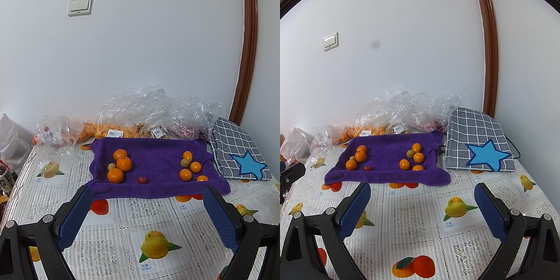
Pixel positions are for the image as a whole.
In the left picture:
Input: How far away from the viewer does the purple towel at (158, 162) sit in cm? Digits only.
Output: 45
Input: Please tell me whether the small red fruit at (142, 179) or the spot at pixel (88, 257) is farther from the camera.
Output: small red fruit at (142, 179)
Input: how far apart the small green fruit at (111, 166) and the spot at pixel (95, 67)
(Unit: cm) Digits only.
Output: 38
